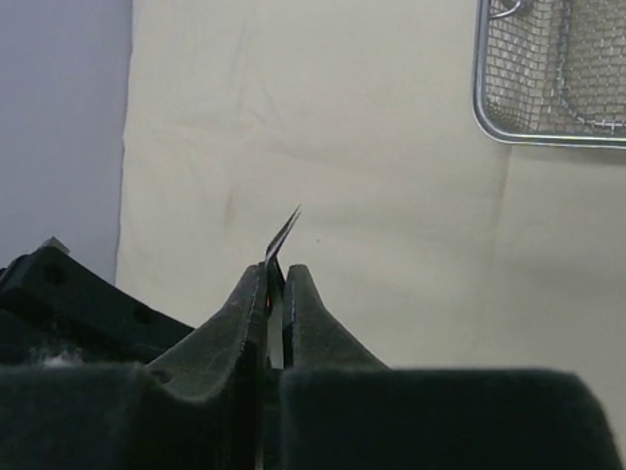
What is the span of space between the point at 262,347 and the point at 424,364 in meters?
0.31

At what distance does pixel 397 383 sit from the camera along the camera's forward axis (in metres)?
0.03

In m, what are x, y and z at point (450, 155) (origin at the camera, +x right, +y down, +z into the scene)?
(0.094, -0.054, 0.359)

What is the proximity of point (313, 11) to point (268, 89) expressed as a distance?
0.09 meters

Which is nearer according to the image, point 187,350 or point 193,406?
point 193,406

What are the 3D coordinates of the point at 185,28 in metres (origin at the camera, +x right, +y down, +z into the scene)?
(-0.152, -0.244, 0.606)

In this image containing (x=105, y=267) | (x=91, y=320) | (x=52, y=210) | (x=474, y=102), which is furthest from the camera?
(x=105, y=267)

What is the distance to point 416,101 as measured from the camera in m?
0.38

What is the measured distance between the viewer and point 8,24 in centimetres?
63.7

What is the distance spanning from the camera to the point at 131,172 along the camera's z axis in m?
0.72

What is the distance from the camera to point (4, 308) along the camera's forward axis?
163mm

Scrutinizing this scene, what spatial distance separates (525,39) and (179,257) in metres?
0.46

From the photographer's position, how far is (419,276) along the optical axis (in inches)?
15.05

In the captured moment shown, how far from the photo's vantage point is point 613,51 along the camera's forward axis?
0.925ft

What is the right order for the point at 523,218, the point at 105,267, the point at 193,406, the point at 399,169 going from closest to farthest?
the point at 193,406 → the point at 523,218 → the point at 399,169 → the point at 105,267

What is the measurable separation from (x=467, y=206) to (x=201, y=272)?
342mm

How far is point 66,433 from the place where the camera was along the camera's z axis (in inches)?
1.22

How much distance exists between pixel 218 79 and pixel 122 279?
352 mm

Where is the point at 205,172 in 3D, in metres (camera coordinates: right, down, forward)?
(-0.121, -0.071, 0.582)

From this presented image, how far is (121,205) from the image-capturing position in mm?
789

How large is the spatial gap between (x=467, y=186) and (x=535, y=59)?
8.9 cm

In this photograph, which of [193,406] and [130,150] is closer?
[193,406]

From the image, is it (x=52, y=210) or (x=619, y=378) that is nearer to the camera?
(x=619, y=378)
